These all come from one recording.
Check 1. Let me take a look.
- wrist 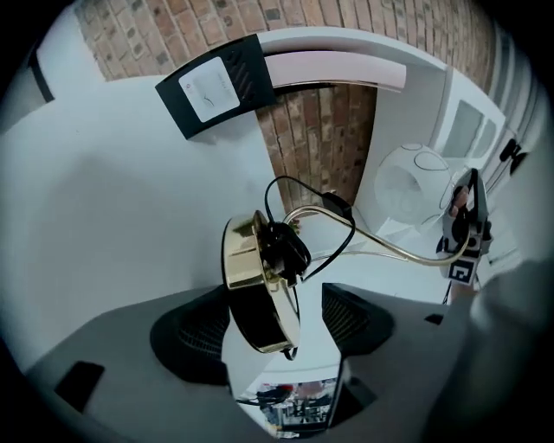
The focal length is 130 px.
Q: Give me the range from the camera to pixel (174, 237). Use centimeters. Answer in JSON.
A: {"value_cm": 12.9}
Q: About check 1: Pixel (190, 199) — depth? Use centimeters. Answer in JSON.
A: {"value_cm": 15.7}
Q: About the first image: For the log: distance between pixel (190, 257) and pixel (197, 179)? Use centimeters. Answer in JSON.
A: {"value_cm": 11.2}
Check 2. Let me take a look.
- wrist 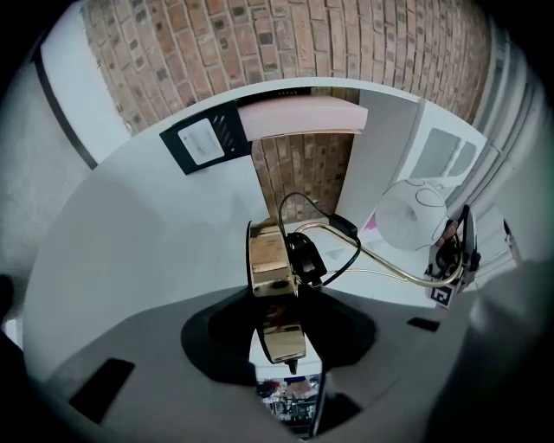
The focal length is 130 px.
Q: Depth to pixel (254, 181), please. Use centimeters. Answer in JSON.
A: {"value_cm": 54.4}
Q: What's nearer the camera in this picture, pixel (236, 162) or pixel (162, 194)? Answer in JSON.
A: {"value": "pixel (162, 194)"}
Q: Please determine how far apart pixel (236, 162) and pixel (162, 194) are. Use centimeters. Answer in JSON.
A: {"value_cm": 30.6}
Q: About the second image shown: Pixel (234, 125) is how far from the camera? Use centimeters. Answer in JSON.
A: {"value_cm": 15.7}
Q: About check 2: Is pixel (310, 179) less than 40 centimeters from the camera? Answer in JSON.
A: {"value": false}
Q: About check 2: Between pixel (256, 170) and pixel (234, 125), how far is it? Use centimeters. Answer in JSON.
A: {"value_cm": 46.4}
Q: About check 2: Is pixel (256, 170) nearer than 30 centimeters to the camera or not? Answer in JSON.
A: {"value": false}
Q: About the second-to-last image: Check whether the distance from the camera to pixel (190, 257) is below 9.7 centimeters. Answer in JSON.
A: {"value": false}
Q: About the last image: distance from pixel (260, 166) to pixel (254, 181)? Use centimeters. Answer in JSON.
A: {"value_cm": 10.4}
